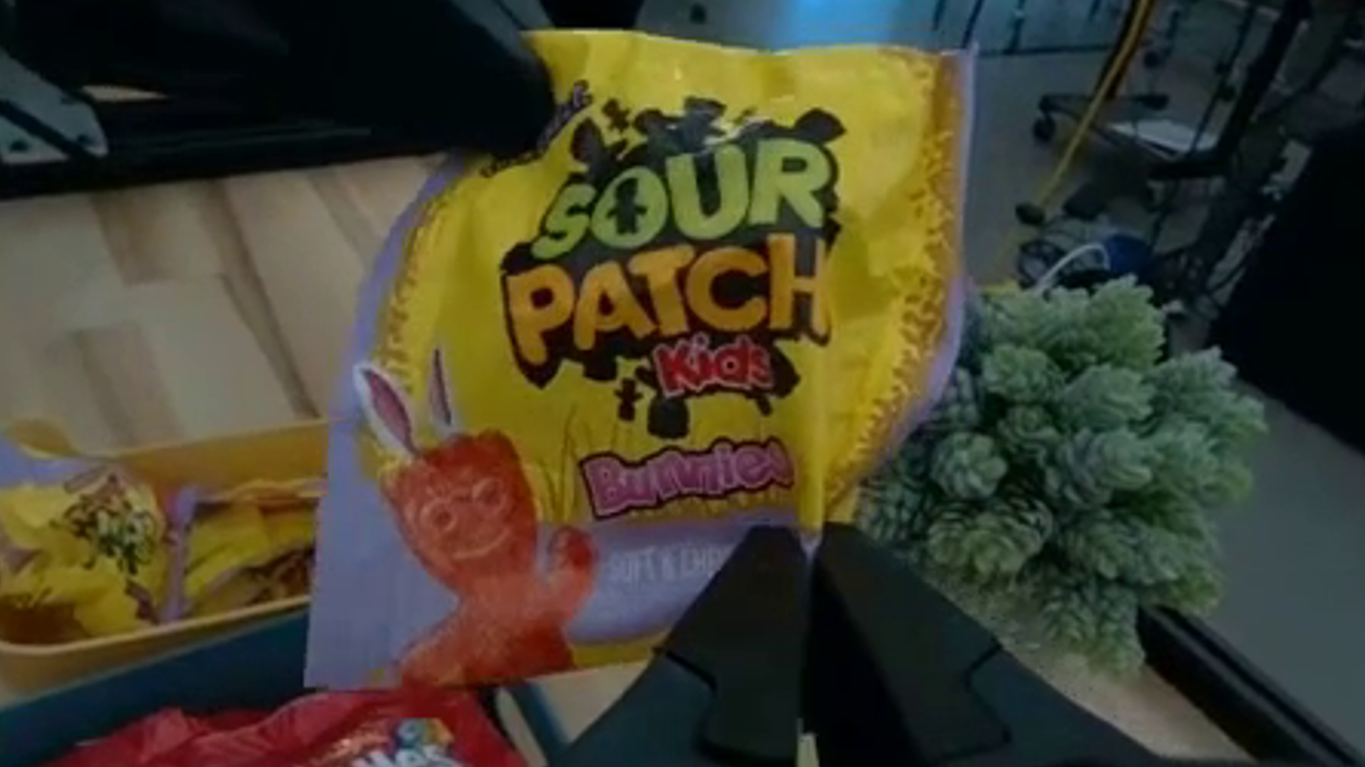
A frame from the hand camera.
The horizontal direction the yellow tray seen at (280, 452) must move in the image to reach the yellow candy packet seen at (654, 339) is right.
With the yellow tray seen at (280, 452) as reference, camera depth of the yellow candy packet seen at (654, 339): closer.
